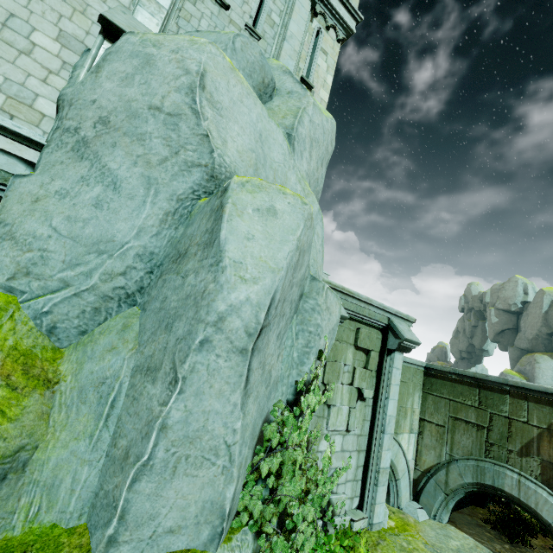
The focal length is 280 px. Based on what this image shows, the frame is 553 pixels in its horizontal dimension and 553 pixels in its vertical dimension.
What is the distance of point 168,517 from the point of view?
2654 millimetres

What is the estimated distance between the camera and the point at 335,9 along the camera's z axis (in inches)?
347

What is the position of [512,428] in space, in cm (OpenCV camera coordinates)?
(701, 450, 820)

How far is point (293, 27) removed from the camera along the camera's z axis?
303 inches

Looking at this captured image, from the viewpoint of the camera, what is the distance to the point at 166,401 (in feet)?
8.77

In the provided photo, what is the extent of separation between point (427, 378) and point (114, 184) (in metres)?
11.6

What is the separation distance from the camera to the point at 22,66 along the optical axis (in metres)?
4.24

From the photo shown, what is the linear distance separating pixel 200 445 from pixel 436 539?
9437mm

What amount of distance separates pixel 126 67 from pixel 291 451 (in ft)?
18.8

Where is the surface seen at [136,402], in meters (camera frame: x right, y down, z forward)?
(-1.48, 1.33, 2.93)

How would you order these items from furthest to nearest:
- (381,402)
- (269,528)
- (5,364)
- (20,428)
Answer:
(381,402) → (269,528) → (5,364) → (20,428)

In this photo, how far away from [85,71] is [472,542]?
14.7 metres

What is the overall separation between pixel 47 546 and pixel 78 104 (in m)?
5.24

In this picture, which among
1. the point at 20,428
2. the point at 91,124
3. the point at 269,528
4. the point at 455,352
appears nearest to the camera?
the point at 20,428

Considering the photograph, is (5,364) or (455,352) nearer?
(5,364)

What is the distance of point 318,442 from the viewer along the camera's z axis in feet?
22.9

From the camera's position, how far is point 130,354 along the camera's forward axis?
3.24 meters

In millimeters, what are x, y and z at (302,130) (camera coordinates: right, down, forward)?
(572, -3176, 5996)

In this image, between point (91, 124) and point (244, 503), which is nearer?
point (244, 503)

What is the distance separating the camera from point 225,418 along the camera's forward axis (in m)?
2.81

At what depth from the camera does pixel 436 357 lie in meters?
58.5

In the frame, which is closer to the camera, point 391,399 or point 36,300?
point 36,300

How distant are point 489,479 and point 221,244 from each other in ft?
35.0
